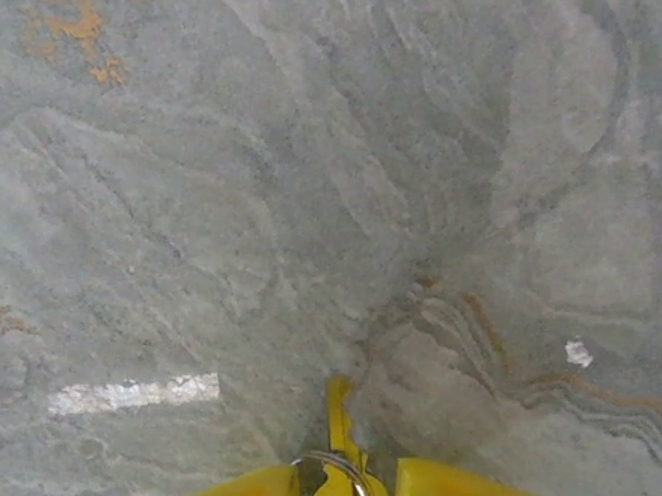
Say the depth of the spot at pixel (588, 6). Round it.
0.08 m
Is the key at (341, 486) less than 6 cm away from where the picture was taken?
nope
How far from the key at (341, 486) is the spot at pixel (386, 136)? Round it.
0.06 m
